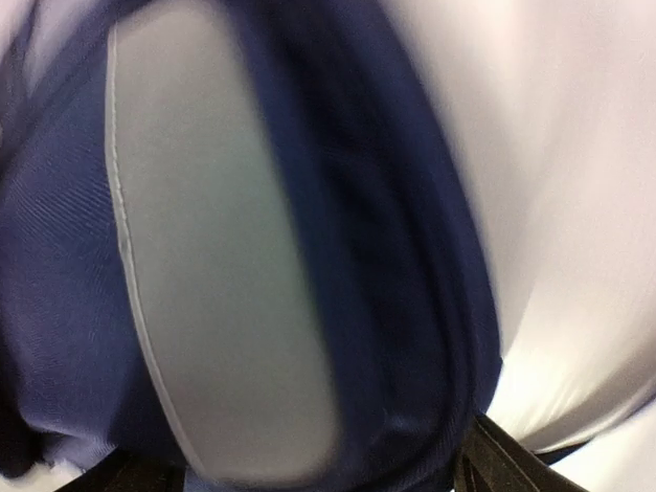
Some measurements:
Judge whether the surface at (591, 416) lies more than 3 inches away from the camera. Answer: Yes.
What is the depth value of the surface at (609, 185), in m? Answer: It's roughly 0.110 metres from the lens.
